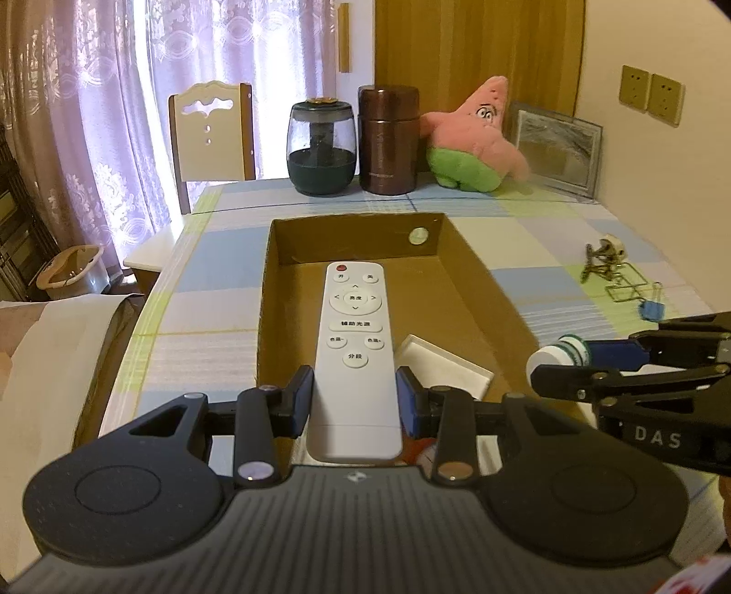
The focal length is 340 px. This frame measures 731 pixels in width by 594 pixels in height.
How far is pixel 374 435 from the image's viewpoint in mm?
125

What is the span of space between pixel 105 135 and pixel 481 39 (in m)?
1.540

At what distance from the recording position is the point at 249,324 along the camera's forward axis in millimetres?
339

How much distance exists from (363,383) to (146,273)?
116.8cm

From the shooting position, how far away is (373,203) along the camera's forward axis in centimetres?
56.6

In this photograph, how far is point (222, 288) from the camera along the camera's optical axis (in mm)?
383

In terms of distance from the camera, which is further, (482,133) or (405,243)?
(482,133)

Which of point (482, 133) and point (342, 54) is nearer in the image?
point (482, 133)

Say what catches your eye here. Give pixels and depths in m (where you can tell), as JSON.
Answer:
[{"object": "cardboard box", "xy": [356, 228], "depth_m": 0.403}, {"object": "brown flask", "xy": [388, 139], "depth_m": 0.537}, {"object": "white remote control", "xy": [356, 347], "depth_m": 0.163}, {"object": "dark glass jar", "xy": [321, 146]}, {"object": "chair", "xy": [211, 132], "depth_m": 1.071}, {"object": "pink star plush toy", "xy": [475, 137], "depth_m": 0.529}]

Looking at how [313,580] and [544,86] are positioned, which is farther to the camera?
[544,86]

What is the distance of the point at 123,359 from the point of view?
291mm

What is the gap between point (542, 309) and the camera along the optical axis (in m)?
0.357

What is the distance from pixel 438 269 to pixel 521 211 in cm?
26.4

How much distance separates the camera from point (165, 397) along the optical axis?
263 mm

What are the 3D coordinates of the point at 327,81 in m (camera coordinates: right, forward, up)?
(-0.121, 1.237, 0.867)

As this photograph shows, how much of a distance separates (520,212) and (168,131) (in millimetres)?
1365

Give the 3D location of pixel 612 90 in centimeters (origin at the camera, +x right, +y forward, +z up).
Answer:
(54.9, 47.9, 42.6)

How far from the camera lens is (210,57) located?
1.065 meters
